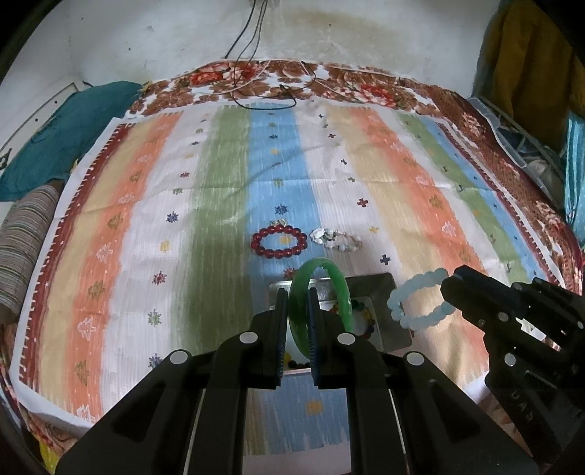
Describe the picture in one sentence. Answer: A black gripper holds a green loop over a divided box on a bed with striped, patterned bedding, with beaded jewelry lying nearby.
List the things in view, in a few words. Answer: Beaded jewelry, divided box, striped bedding, pillows, cable, gripper
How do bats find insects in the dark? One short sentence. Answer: Many bats make high-pitched calls and listen for the echoes.
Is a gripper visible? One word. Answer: Yes
What's the depth to the striped cloth seen at (x=183, y=219)? Answer: 330 millimetres
Could you work out the distance between pixel (x=297, y=107) and the striped cloth seen at (x=183, y=219)? Answer: 486 millimetres
